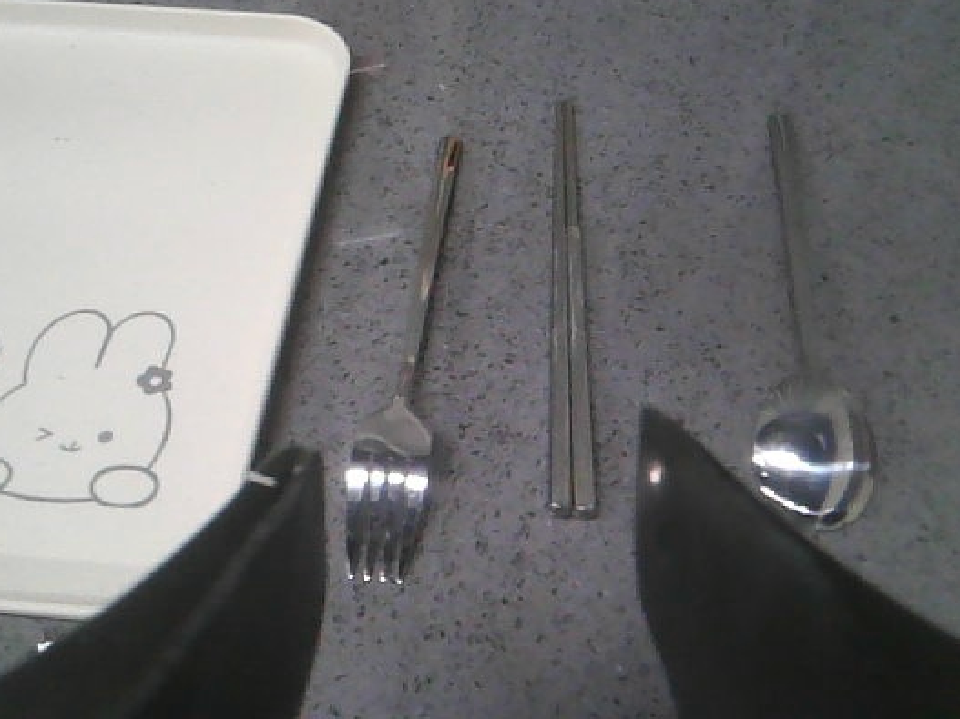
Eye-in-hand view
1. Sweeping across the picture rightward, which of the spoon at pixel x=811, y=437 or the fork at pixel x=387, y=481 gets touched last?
the spoon
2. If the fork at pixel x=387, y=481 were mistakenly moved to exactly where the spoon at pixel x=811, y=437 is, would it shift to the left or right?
right
